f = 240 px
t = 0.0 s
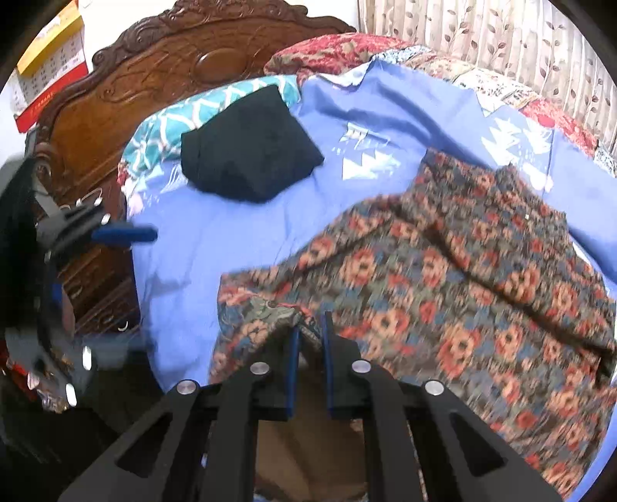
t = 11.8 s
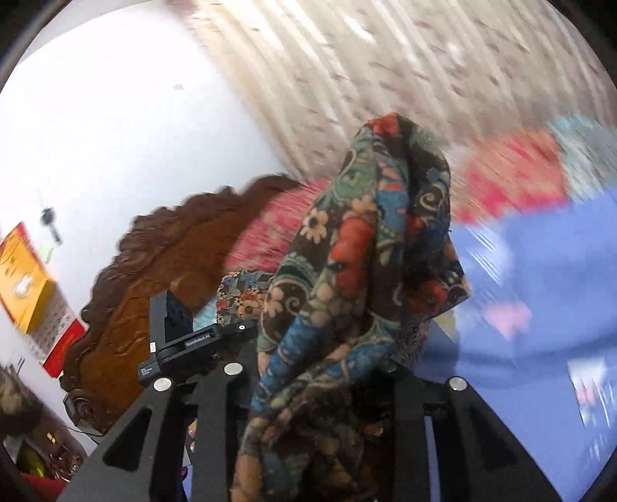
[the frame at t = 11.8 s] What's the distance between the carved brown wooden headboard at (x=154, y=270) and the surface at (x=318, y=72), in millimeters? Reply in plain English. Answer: It's about 1154 millimetres.
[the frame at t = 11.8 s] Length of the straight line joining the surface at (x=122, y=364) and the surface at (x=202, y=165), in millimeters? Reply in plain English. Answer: Straight line: 986 millimetres.
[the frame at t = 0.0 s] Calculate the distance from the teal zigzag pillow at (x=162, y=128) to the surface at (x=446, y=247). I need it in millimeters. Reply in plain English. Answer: They're about 653 millimetres apart.
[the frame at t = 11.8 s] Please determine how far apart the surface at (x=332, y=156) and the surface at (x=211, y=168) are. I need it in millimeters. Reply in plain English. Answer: Around 616 millimetres, point to point.
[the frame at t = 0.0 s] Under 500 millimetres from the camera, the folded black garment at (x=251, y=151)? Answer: yes
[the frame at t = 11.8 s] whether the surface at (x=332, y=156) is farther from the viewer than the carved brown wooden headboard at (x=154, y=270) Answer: yes
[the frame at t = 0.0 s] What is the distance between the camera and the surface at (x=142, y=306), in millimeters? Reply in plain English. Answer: It's roughly 249 millimetres from the lens.
